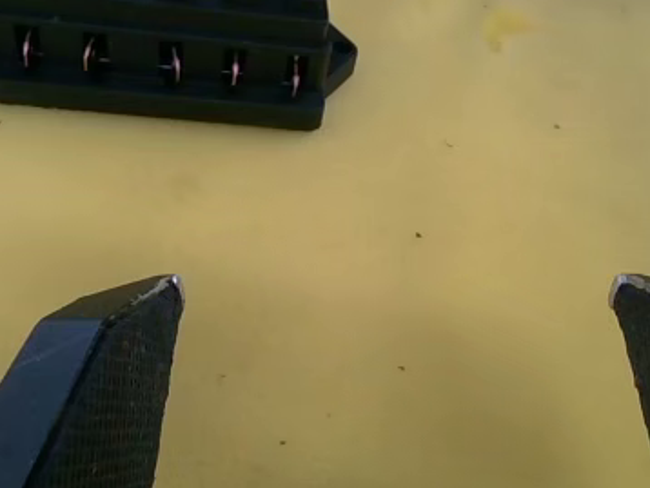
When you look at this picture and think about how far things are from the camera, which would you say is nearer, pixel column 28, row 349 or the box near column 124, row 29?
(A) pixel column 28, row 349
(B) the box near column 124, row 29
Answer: (A) pixel column 28, row 349
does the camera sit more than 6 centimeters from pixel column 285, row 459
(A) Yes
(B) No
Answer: (A) Yes
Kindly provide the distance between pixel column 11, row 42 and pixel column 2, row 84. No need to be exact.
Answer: 1 centimeter
